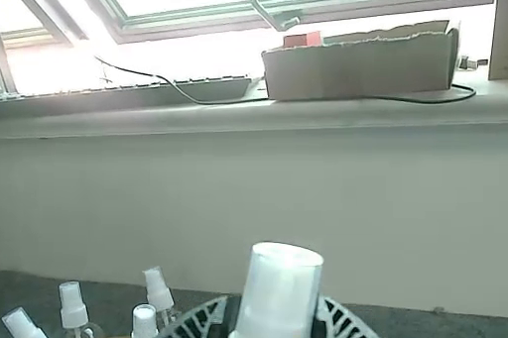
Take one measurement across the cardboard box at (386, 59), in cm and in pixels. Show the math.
Real size ≈ 17.7 cm
Edges: (266, 71), (456, 53)
Apparent size = √((456 − 266)² + (71 − 53)²) = 191 px
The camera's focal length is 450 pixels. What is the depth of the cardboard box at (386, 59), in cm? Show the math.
Distance = focal length × real size / apparent size = 450 × 17.7 / 191 = 41.7 cm
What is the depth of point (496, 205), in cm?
46.3
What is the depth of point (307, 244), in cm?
55.5
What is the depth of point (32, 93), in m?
0.58
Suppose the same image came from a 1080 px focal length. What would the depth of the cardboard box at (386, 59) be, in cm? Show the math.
Distance = focal length × real size / apparent size = 1080 × 17.7 / 191 = 100.1 cm
